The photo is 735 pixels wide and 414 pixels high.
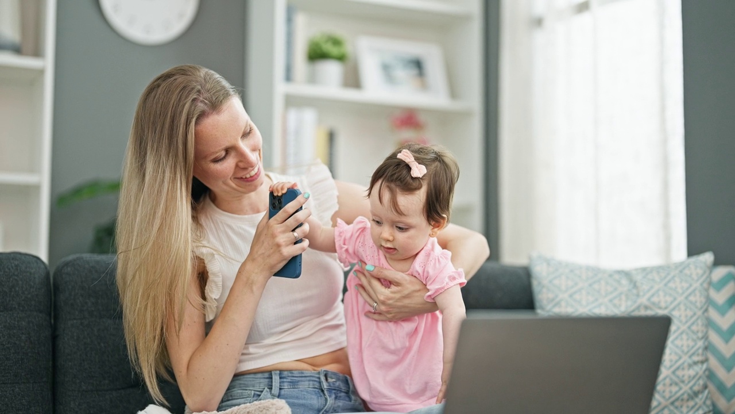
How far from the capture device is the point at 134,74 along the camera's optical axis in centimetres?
296

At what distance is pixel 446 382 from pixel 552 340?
1.14ft

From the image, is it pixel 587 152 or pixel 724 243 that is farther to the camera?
pixel 587 152

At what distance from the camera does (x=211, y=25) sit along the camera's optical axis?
311 centimetres

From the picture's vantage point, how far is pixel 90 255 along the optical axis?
1.68m

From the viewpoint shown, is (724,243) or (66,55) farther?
(66,55)

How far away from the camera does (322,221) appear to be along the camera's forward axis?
1.58 meters

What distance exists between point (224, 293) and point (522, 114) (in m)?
1.93

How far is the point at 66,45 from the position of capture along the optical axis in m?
2.85

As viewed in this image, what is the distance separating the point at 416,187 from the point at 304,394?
51 centimetres

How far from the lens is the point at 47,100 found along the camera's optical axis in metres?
2.51

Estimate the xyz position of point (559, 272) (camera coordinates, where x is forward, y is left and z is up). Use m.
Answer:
(2.03, -0.58, -0.20)

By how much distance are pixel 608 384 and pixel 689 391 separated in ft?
3.19

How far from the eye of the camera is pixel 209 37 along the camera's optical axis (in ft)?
10.2

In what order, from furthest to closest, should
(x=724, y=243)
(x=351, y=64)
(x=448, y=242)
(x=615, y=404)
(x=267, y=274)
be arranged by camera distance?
1. (x=351, y=64)
2. (x=724, y=243)
3. (x=448, y=242)
4. (x=267, y=274)
5. (x=615, y=404)

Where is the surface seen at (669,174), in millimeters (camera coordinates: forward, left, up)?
(2262, -1026, 110)

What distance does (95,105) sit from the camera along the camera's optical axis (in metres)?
2.89

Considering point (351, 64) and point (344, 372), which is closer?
point (344, 372)

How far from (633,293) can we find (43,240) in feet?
6.71

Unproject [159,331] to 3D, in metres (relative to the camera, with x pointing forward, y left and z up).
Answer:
(1.39, 0.43, -0.26)

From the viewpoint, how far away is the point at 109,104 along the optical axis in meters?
2.92

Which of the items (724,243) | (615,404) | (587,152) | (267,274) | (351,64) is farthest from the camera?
(351,64)

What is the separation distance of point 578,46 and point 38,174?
2.18 metres
